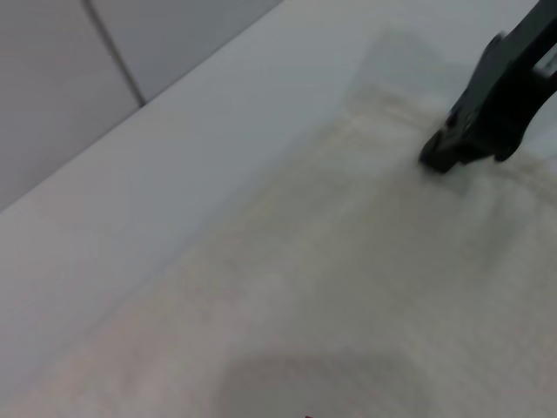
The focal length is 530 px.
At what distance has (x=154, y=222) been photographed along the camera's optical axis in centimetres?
37.4

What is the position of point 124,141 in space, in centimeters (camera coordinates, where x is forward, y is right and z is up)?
(42.9, -12.0, 5.6)

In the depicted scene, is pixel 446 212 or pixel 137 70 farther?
pixel 137 70

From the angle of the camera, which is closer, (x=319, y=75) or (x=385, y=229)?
(x=385, y=229)

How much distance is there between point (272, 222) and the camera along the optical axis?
1.155 feet

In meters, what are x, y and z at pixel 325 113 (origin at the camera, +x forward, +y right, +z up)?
(0.402, 0.040, 0.074)

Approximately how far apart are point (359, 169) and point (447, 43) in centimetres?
14.1

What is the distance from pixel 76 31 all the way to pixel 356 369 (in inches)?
11.29

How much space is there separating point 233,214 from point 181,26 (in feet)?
0.563

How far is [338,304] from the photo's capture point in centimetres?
30.9

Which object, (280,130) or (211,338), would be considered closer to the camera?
(211,338)

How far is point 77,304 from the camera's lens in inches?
13.69

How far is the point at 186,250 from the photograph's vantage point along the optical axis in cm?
35.4

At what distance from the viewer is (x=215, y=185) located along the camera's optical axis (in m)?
0.383

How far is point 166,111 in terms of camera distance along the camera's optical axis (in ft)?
1.445

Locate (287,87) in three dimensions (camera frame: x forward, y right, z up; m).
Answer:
(0.428, 0.012, 0.100)

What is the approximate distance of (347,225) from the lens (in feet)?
1.113

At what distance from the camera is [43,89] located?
37.7 centimetres

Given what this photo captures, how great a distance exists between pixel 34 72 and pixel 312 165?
0.659ft

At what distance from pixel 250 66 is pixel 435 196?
0.664 ft

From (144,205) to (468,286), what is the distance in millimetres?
226
